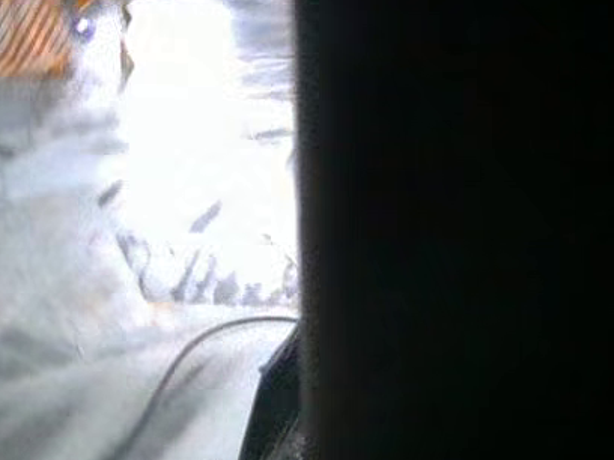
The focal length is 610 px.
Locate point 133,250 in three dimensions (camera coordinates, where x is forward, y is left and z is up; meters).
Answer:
(1.386, 0.378, -0.043)

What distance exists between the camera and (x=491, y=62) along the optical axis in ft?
0.160

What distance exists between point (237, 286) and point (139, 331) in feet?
0.674

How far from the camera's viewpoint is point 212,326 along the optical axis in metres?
1.189

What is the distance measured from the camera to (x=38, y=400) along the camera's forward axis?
1078 millimetres

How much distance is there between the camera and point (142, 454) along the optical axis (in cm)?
98.3

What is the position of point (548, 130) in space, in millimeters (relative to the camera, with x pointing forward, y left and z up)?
(50, -20, 8)

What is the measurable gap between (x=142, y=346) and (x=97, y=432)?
0.591 ft

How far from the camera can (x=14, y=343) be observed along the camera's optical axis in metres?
1.183

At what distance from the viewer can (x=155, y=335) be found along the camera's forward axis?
1.178 metres

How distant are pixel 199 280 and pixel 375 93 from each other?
50.08 inches

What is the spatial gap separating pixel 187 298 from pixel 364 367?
1226 mm

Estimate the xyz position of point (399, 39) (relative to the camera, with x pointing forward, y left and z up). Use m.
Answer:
(0.049, -0.008, 0.016)

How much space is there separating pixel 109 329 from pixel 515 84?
4.034 feet

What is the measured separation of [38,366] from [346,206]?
3.957 feet

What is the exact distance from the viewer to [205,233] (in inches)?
56.04

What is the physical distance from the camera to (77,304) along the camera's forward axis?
49.60 inches

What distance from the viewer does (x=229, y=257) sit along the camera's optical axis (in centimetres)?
135.0
